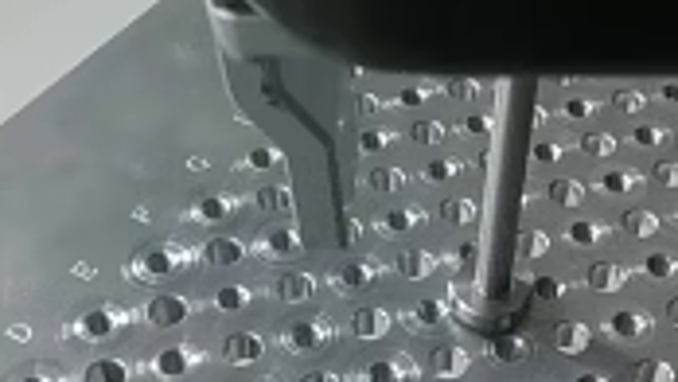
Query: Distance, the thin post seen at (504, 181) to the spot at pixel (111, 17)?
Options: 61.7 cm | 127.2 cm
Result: 127.2 cm
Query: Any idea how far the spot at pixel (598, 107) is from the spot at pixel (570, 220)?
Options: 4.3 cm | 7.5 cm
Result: 4.3 cm
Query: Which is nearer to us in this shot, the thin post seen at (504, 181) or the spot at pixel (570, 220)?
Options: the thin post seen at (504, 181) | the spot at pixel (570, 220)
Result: the thin post seen at (504, 181)
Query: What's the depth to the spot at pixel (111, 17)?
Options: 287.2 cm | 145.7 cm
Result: 145.7 cm
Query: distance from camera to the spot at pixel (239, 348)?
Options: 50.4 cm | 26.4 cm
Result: 26.4 cm
